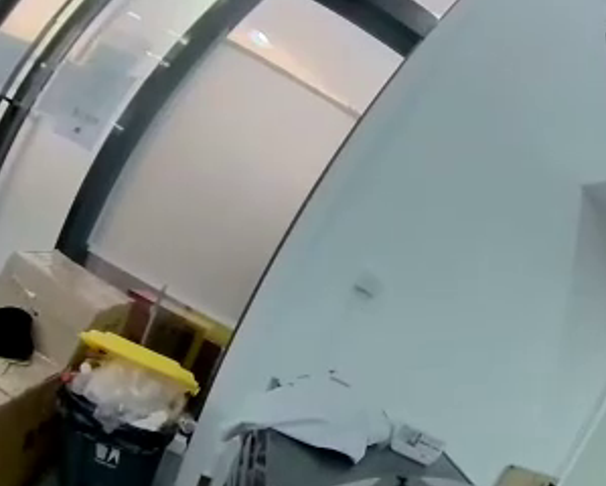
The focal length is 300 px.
[INFO] d_depth(the spot at pixel [270, 114], the spot at pixel [475, 379]): 0.3 metres
[INFO] the spot at pixel [434, 128] z-depth: 1.3 metres
[INFO] sensor-to-spot at pixel [450, 316] distance: 1.2 metres
[INFO] measured depth of the spot at pixel [146, 359]: 0.9 metres
[INFO] viewer distance to the spot at pixel [576, 142]: 1.3 metres
[INFO] distance from the spot at pixel [270, 114] to the spot at pixel [450, 316]: 1.3 metres
[INFO] the spot at pixel [532, 223] distance from lens: 1.3 metres
